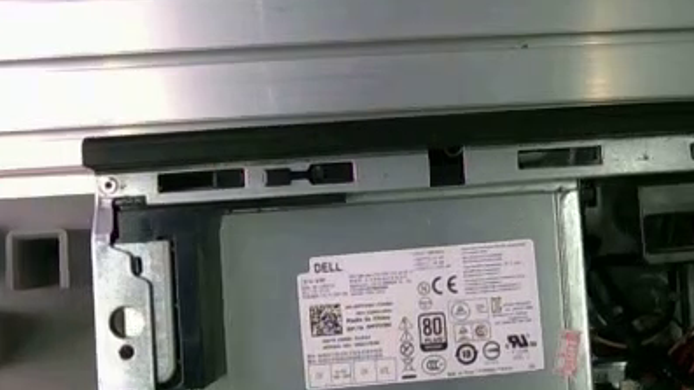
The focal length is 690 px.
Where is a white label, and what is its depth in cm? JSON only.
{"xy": [427, 312], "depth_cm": 22.2}
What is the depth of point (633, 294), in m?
0.370
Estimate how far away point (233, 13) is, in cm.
38.1
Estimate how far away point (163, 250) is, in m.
0.208
